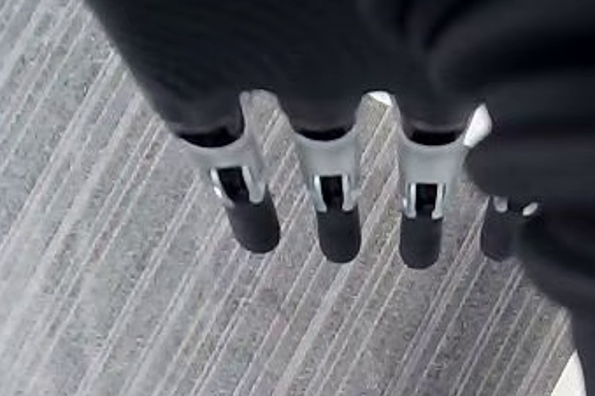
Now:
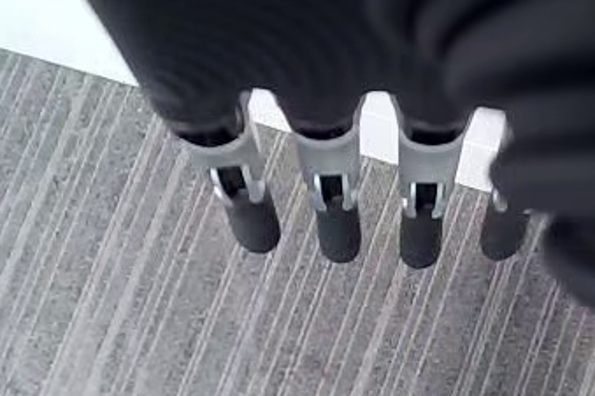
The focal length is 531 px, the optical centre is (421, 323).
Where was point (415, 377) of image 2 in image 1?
[371, 327]
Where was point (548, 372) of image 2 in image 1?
[508, 342]
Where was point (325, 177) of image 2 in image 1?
on the gripper
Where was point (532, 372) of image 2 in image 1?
[492, 340]
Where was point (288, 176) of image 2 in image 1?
hidden
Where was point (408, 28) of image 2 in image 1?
on the gripper
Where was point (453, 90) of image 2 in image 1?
on the gripper
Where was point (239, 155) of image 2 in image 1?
on the gripper
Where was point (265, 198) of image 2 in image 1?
on the gripper
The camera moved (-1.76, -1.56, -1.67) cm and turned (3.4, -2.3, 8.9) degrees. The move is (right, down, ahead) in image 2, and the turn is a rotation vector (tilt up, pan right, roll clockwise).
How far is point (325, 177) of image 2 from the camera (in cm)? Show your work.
In image 1: it moves with the camera, so can't triangulate
Depth ~ 16.4 cm
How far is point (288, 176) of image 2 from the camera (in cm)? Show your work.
In image 1: hidden, so can't triangulate
Depth ~ 64.7 cm
